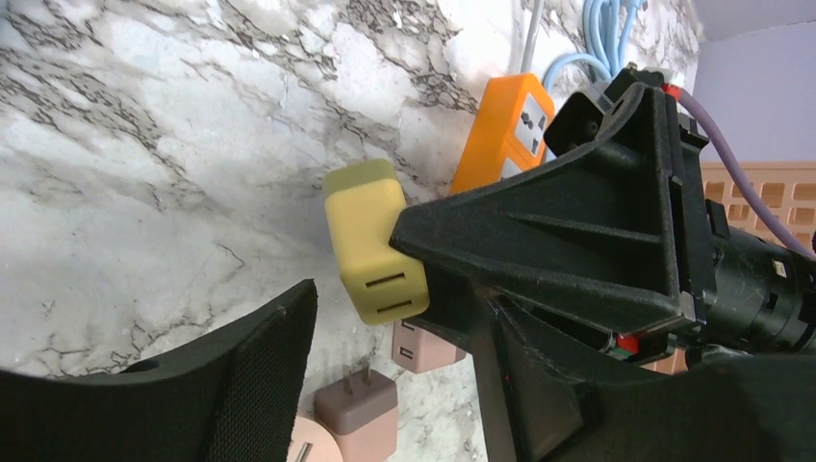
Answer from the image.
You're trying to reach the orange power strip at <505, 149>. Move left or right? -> For the orange power strip at <505, 149>, it's right.
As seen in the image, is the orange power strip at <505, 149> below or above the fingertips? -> The orange power strip at <505, 149> appears above the fingertips in the image.
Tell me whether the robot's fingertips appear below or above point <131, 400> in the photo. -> In the photo, the robot's fingertips are above point <131, 400>.
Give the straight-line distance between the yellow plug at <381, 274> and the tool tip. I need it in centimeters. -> 2.0 cm in a straight line.
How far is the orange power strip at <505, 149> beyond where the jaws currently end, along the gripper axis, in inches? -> I'd say 5.3 in.
